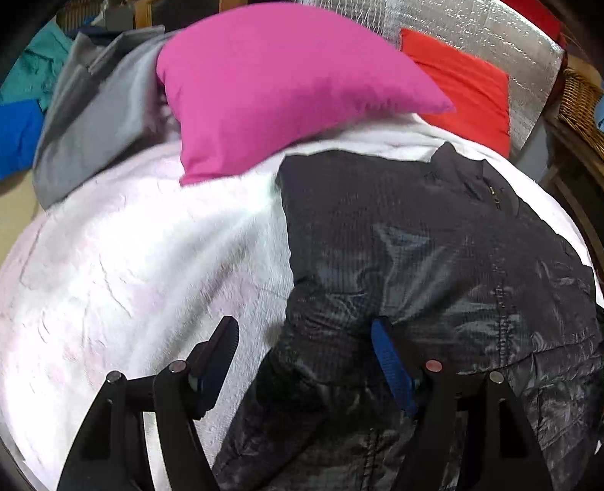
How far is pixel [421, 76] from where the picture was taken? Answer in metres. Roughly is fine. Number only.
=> 0.24
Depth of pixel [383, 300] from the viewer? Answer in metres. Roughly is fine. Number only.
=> 0.12
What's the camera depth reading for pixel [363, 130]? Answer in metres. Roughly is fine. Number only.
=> 0.32
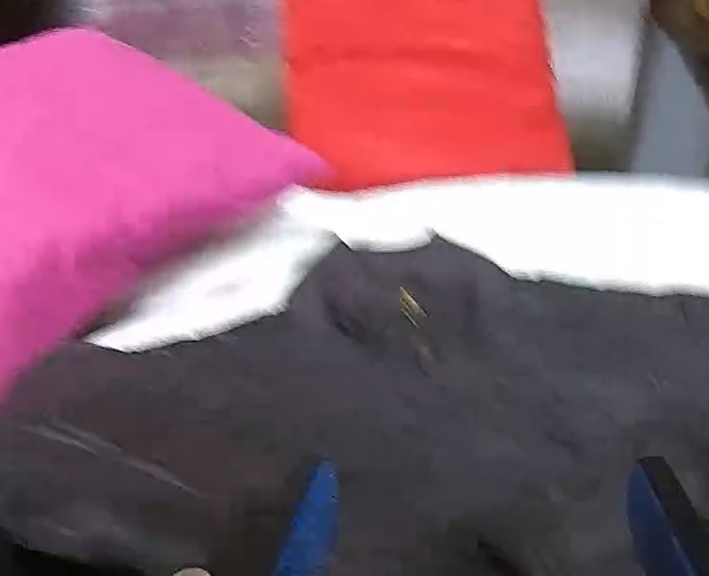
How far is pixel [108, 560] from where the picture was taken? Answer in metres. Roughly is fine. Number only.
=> 0.23
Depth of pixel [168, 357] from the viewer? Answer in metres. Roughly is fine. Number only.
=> 0.37
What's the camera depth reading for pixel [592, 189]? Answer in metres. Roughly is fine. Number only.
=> 0.67
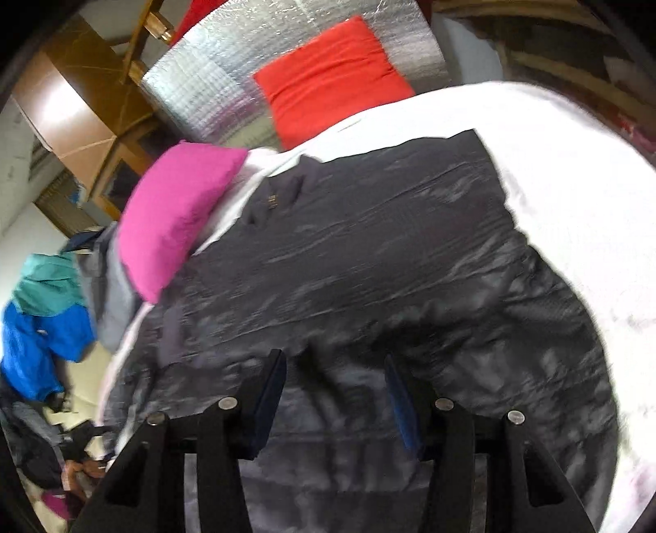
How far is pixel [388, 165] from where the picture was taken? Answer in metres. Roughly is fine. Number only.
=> 0.25
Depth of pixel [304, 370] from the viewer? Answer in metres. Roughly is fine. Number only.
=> 0.17
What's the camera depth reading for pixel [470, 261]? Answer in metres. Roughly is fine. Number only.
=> 0.14
